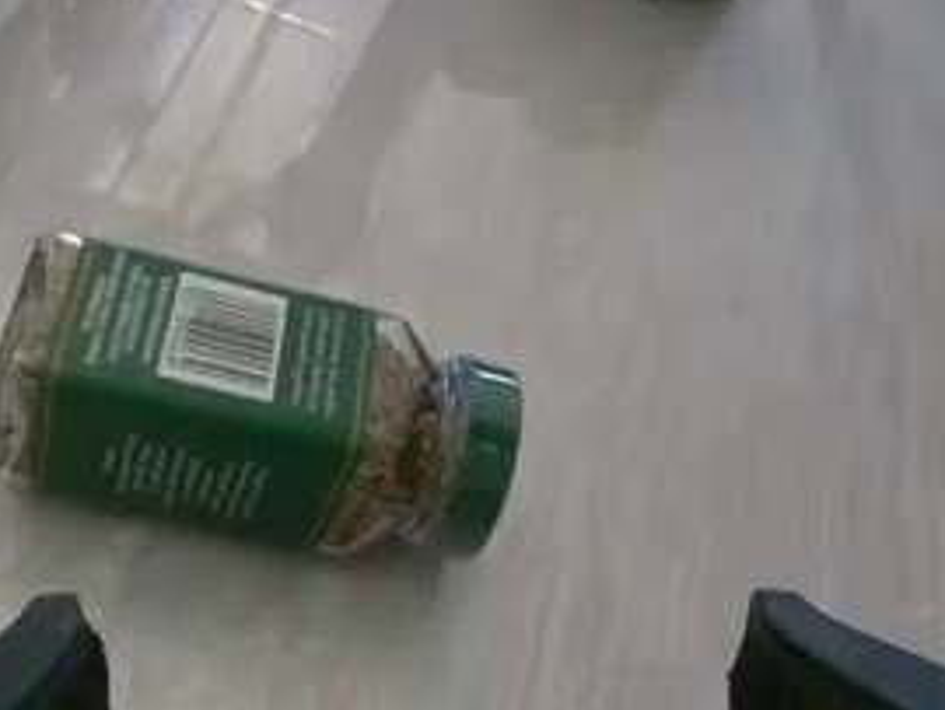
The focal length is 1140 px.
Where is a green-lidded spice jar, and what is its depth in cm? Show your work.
Pixel: (218, 400)
Edge pixels: (1, 348), (514, 476)
Size in the image = √((514 - 1)² + (476 - 348)²) = 529 px
Physical size ≈ 10.7 cm
Distance from the camera = focal length · physical size / size in the image = 1140 · 10.7 / 529 = 23.1 cm
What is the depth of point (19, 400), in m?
0.22
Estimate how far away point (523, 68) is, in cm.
39.3
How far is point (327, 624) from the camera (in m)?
0.25
